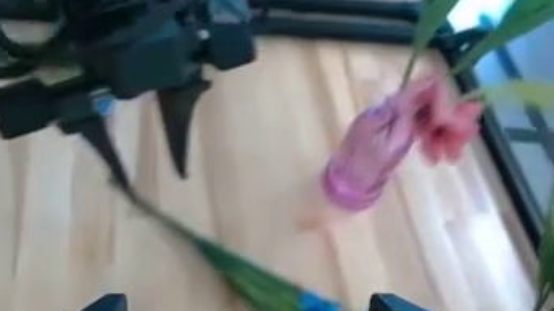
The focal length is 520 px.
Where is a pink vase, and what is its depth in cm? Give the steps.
Position in the image: (363, 165)
Opposite edges: (345, 138), (394, 169)
Span in the image = sqrt((394 - 345)**2 + (169 - 138)**2) = 58 px
True span ~ 5.6 cm
Depth = focal length * true span / span in the image = 520 * 5.6 / 58 = 50.2 cm
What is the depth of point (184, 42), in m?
0.300
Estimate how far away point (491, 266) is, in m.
0.549
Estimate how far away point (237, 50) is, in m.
0.366
